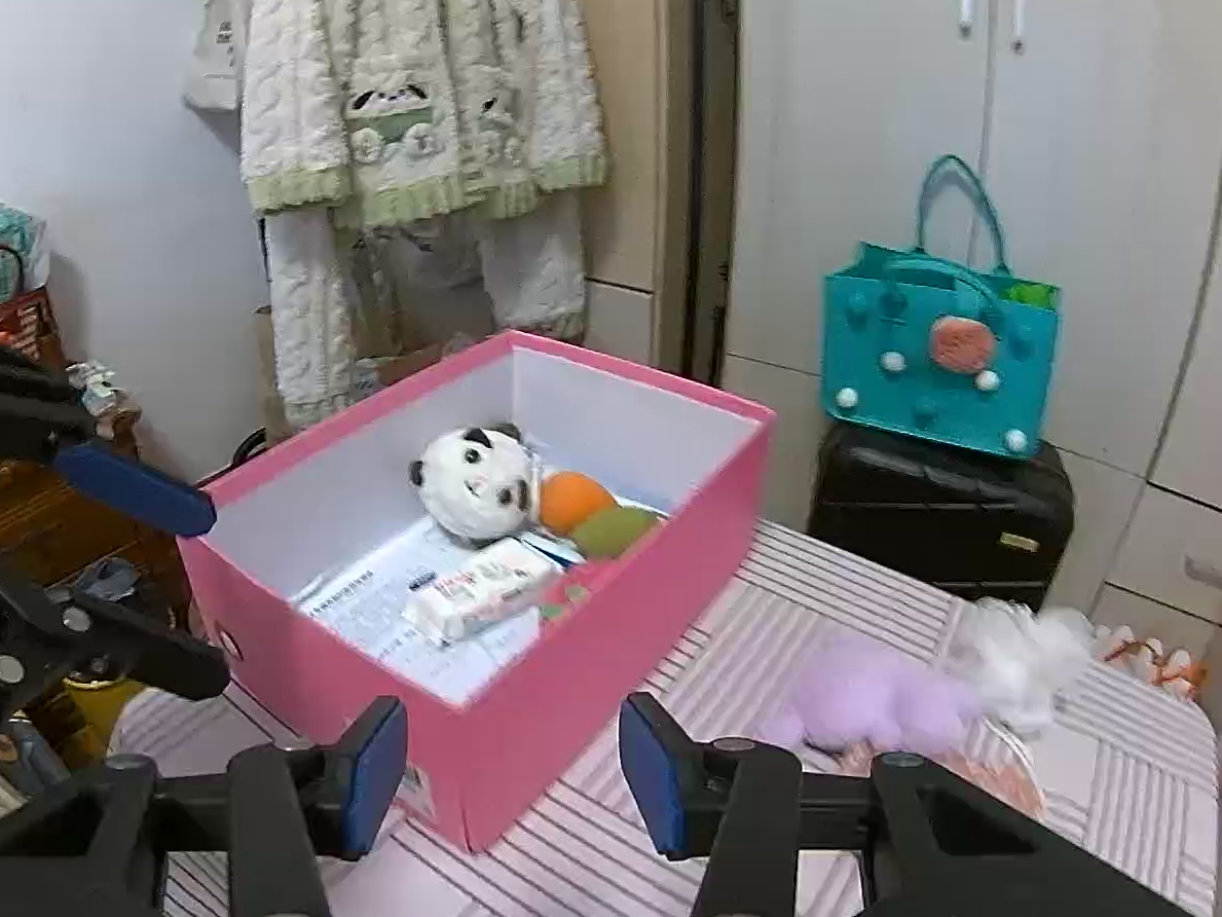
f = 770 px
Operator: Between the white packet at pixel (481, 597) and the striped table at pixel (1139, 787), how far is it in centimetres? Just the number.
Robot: 41.9
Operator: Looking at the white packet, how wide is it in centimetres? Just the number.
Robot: 4.3
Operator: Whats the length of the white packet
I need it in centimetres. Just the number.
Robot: 8.9
